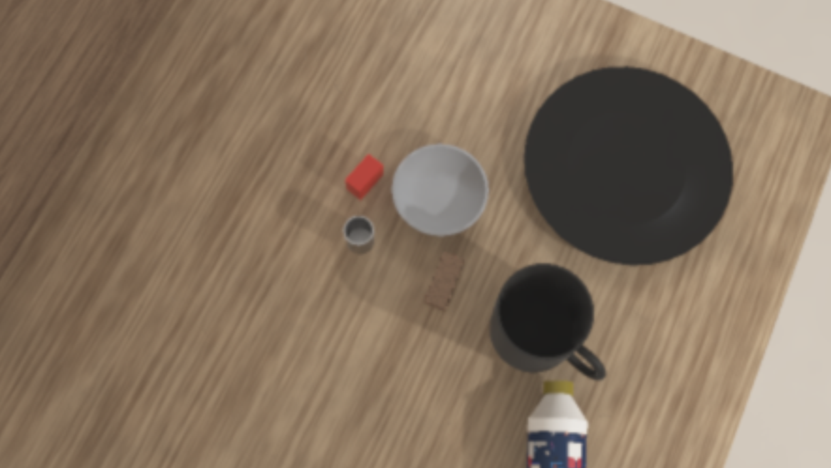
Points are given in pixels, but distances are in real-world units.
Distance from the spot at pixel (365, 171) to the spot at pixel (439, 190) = 8.4 cm
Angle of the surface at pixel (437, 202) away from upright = 90 deg
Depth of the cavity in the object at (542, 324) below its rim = 9.5 cm
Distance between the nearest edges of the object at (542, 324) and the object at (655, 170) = 4.9 cm
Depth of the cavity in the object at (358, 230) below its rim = 3.9 cm
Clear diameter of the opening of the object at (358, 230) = 2.8 cm
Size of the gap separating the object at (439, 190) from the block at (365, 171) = 1.4 cm
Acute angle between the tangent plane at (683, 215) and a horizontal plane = 17 deg
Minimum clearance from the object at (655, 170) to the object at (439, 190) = 4.3 cm
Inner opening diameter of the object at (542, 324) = 8.9 cm
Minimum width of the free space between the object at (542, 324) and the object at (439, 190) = 7.8 cm
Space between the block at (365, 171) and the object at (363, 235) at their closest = 3.0 cm
